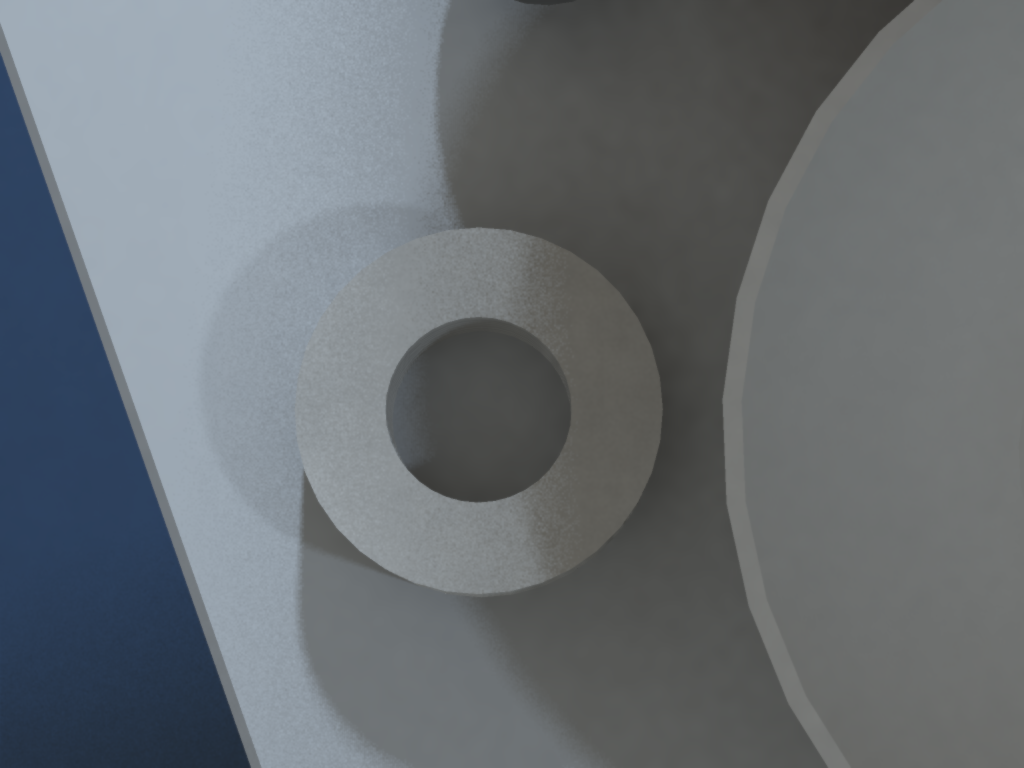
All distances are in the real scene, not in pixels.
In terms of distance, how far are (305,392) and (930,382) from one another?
10.9cm

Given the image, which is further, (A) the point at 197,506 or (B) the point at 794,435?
(A) the point at 197,506

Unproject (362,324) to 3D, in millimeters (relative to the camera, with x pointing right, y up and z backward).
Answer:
(-26, 10, -457)

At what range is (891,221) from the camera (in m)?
0.451

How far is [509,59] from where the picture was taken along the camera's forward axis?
481 mm

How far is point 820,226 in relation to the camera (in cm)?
43.7

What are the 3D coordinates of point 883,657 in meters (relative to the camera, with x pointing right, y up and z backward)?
(0.062, -0.046, -0.443)

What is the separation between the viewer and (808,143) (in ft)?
1.386

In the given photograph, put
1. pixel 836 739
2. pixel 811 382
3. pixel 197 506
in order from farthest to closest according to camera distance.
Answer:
pixel 197 506 → pixel 811 382 → pixel 836 739

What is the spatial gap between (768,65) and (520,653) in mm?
115

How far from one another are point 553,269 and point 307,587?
0.237 feet

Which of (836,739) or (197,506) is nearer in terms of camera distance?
(836,739)

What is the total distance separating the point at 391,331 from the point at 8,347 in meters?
0.977

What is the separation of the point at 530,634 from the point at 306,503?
46 mm

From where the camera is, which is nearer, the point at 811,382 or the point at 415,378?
the point at 811,382

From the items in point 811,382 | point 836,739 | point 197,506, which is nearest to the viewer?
point 836,739

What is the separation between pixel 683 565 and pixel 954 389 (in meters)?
0.057

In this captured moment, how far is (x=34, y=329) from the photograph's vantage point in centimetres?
140.4

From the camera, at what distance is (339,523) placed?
0.453 metres

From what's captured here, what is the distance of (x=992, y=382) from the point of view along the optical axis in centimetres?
46.8

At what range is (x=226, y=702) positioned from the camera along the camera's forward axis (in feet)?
4.528

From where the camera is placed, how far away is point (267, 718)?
469mm

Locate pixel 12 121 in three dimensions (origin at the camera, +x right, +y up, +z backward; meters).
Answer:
(-0.267, 0.140, -1.416)
